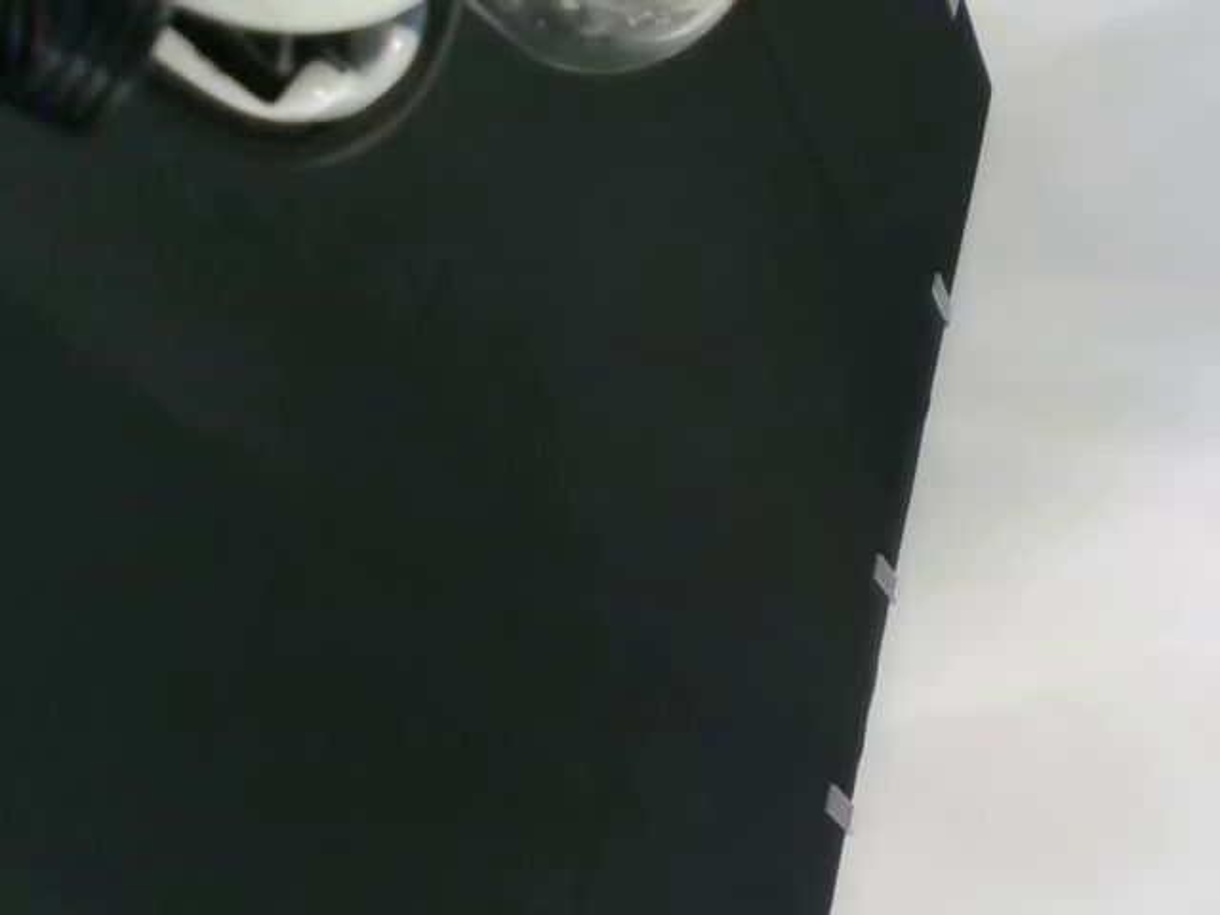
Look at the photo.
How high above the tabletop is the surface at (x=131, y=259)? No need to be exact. 0 in.
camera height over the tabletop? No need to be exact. 12 in.
